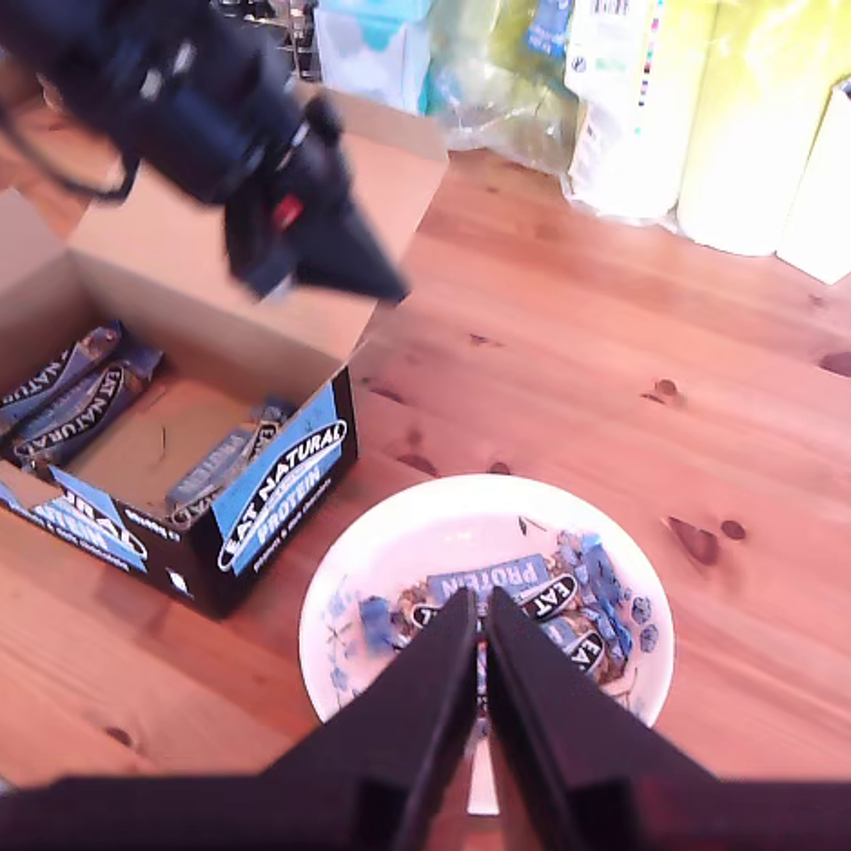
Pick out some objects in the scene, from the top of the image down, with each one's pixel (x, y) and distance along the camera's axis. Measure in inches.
clear plastic bag: [489, 88], 30.3 in
protein bar: [68, 425], 21.6 in
protein bar: [195, 492], 20.0 in
white plate: [469, 521], 19.4 in

